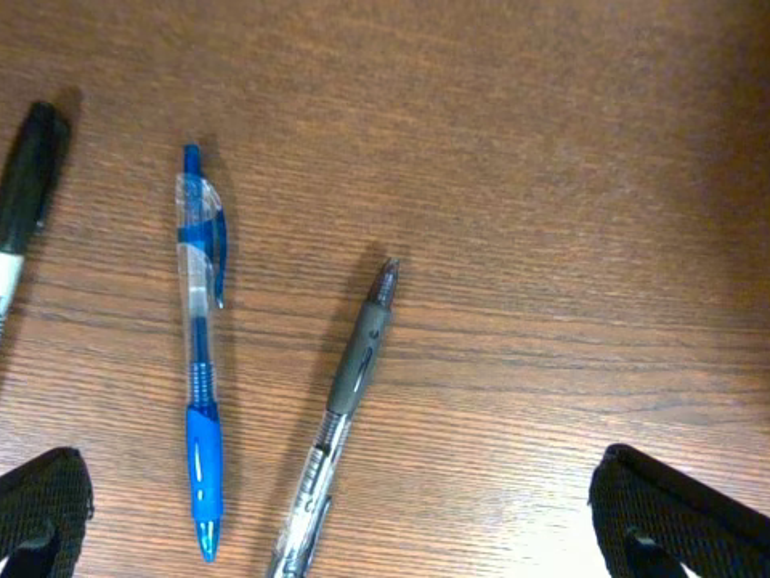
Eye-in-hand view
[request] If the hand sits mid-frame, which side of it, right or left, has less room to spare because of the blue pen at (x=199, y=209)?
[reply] left
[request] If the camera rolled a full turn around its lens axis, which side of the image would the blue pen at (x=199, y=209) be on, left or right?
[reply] left
